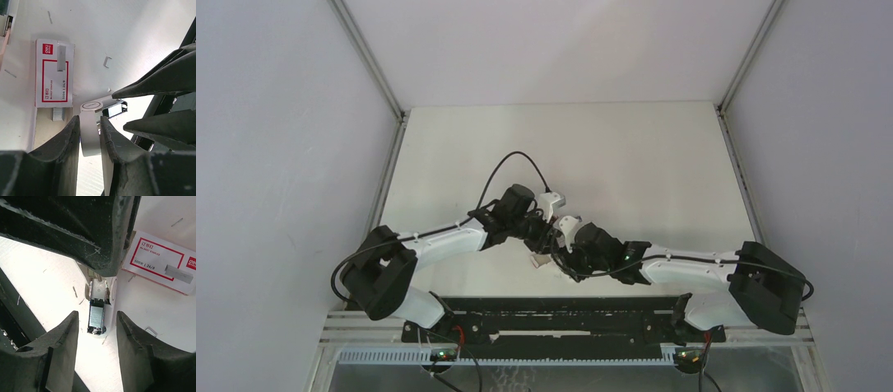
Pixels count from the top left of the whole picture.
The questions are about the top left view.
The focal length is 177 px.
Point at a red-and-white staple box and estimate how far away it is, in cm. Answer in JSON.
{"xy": [52, 77], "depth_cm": 17.8}
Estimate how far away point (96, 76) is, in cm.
21.6
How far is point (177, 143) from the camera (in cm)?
13.2
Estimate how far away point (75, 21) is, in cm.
19.7
